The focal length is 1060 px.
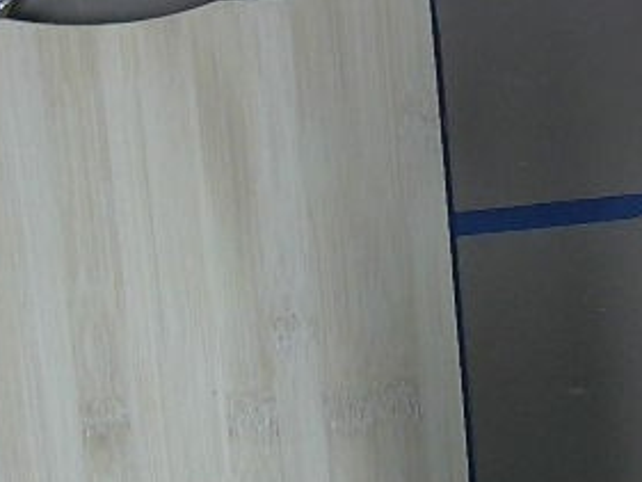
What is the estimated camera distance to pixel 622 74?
41.3cm

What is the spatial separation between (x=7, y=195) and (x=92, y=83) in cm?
5.5

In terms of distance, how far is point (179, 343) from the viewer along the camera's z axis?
1.396 feet

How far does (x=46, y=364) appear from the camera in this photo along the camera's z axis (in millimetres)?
427

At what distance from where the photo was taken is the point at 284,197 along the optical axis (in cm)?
41.8

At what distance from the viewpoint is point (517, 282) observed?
0.426m

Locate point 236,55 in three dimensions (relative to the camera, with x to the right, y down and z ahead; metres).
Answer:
(-0.033, -0.072, 0.411)

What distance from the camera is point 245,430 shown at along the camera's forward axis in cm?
43.0

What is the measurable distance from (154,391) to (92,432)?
30 mm

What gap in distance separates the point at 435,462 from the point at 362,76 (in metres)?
0.158

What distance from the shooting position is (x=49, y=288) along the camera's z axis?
423mm

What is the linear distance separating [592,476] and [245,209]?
0.592ft

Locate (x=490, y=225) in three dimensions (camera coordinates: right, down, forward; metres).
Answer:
(0.068, -0.006, 0.423)

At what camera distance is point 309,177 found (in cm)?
41.6

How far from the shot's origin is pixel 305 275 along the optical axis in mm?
422

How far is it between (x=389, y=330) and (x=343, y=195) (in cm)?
5.7

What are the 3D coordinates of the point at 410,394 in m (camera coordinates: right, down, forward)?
(0.036, 0.062, 0.427)

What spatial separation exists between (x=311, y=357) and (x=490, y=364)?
7.3 centimetres
